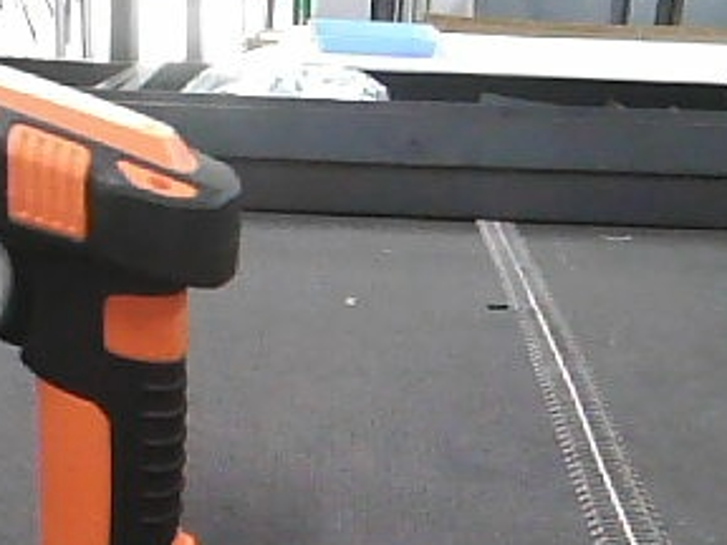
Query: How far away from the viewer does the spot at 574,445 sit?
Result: About 0.567 m.
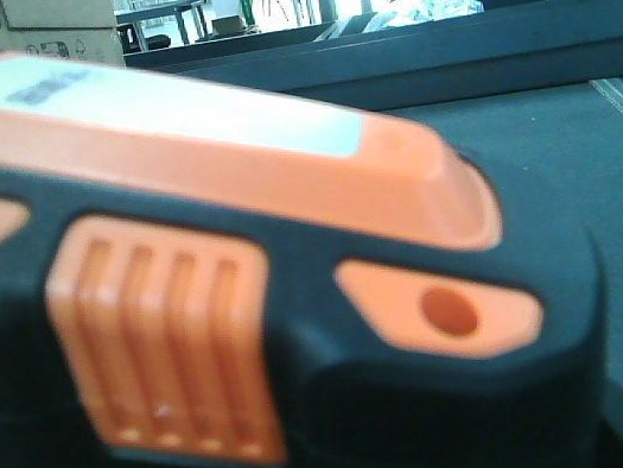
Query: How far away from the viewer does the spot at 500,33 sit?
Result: About 0.617 m.
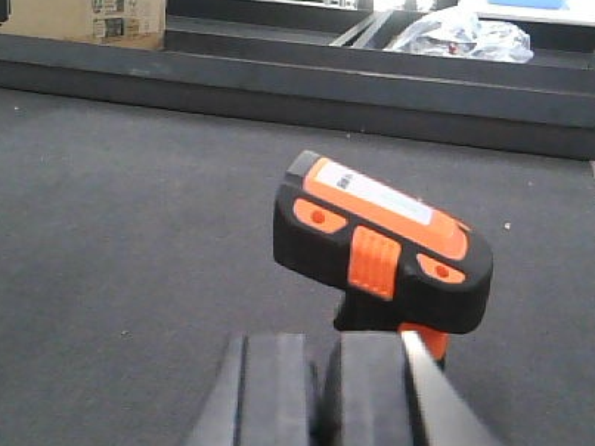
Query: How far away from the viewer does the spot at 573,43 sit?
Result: About 1.833 m.
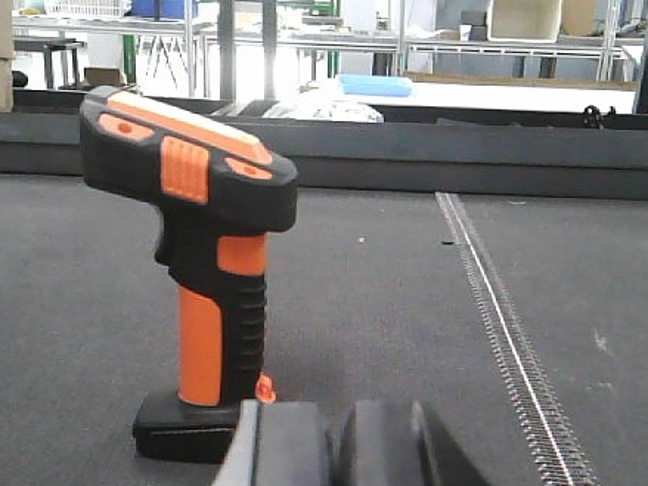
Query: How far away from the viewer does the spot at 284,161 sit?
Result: About 0.360 m.
